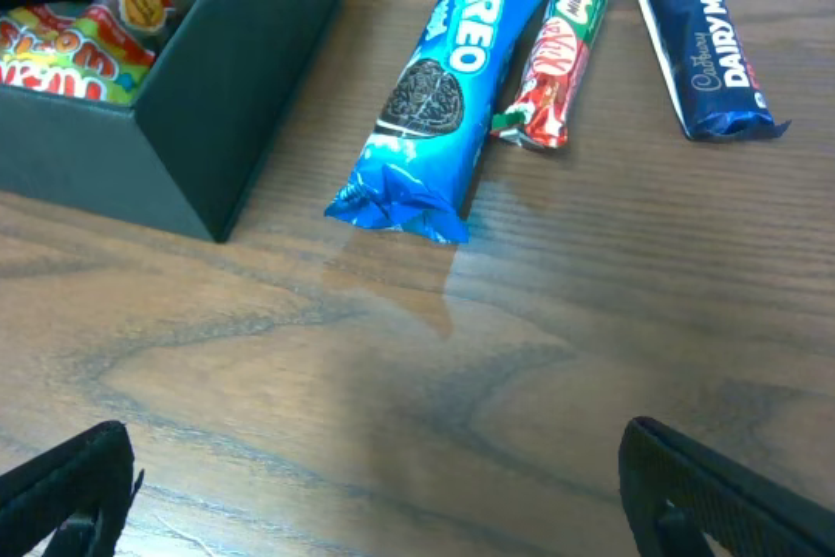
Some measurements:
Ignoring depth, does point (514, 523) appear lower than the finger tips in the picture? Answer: Yes.
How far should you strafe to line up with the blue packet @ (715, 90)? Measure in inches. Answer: 5.8 inches right.
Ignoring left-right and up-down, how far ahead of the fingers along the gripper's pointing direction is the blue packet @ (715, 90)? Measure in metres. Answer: 0.156 metres.
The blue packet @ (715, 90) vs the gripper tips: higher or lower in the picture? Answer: Higher.
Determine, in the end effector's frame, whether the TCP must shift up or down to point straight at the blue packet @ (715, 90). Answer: Up.
